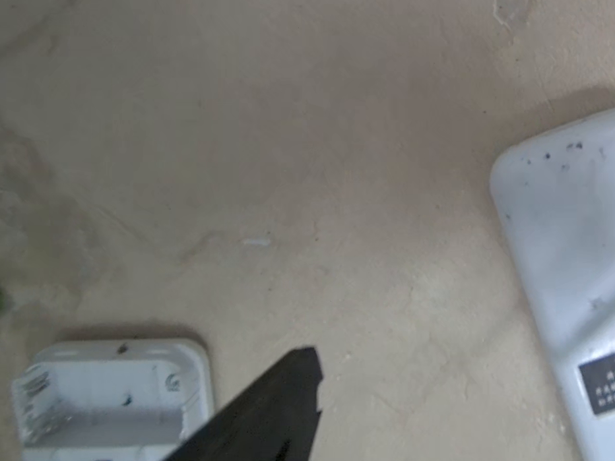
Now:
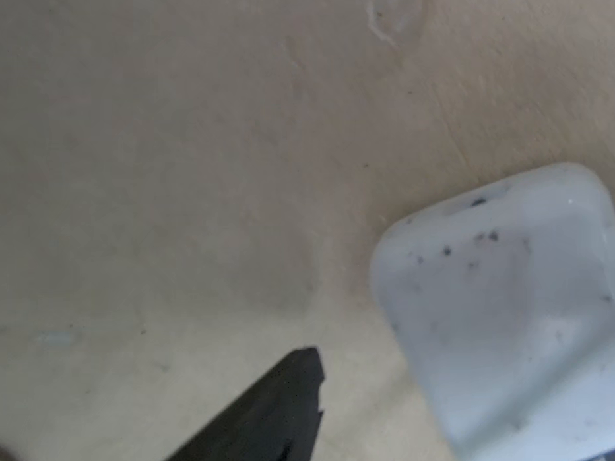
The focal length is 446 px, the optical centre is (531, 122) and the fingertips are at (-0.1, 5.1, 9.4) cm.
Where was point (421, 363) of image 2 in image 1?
[524, 249]
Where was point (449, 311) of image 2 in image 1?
[546, 204]
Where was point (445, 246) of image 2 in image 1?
[546, 153]
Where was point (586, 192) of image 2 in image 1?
out of view
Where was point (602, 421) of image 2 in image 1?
out of view
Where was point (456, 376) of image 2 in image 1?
[550, 259]
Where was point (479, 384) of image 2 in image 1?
[566, 267]
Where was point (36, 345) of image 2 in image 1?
[242, 247]
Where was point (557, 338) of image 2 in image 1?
out of view
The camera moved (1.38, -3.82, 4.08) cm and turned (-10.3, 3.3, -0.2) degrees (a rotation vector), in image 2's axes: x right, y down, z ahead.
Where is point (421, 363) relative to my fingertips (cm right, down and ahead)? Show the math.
Same point in image 1: (524, 249)
Lens distortion: small
With the camera's turn undone = (524, 249) rotated by (10.3, -3.3, 0.2) degrees = (499, 166)
Parallax in y = 166 - 363 = -197 px
Pixels from centre = 166 - 122 = 44 px
Depth = (focal length * move down - pixels from centre * move ahead) / parallax = (446 * (-3.82) - 44 * 4.08) / (-197) = (-1703.72 - 179.52) / (-197) = -1883.24 / (-197) = 9.6 cm
Right of the camera ≈ -2.3 cm
Down from the camera ≈ 4.8 cm
Offset = (right, down, depth) - fingertips = (-2.3, 4.8, 9.6) - (-0.1, 5.1, 9.4) = (-2.2, -0.3, 0.2) cm
Is that point where the fingertips would close? maybe
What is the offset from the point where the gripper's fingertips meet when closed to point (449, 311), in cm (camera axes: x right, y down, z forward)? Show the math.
Same point in image 1: (546, 204)
Lens distortion: small
With the camera's turn undone = (546, 204) rotated by (10.3, -3.3, 0.2) degrees = (520, 123)
Parallax in y = 123 - 311 = -188 px
Pixels from centre = 123 - 122 = 1 px
Depth = (focal length * move down - pixels from centre * move ahead) / parallax = (446 * (-3.82) - 1 * 4.08) / (-188) = (-1703.72 - 4.08) / (-188) = -1707.8 / (-188) = 9.1 cm
Right of the camera ≈ -1.7 cm
Down from the camera ≈ 3.6 cm
Offset = (right, down, depth) - fingertips = (-1.7, 3.6, 9.1) - (-0.1, 5.1, 9.4) = (-1.6, -1.5, -0.3) cm
Is that point where the fingertips would close? maybe
